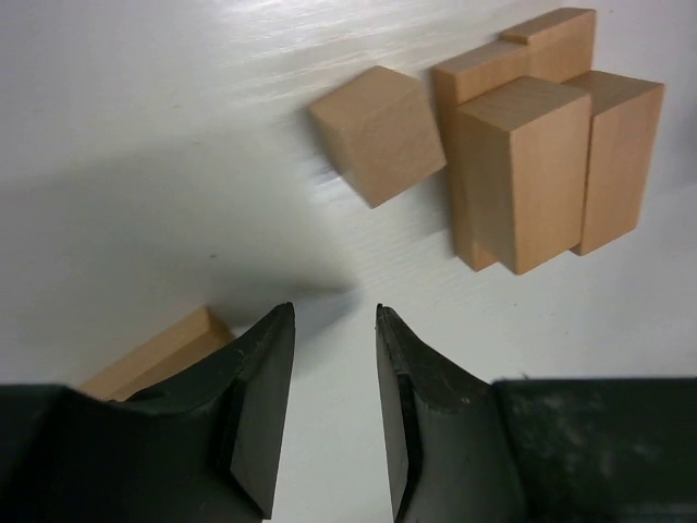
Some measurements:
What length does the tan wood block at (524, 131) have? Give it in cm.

Around 5.7 cm

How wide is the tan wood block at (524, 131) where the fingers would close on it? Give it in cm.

Around 3.3 cm

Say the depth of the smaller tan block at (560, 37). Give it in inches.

Around 4.9 in

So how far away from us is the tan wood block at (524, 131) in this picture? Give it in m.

Around 0.105 m

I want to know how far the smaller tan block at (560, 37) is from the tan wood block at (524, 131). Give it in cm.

Around 4.3 cm

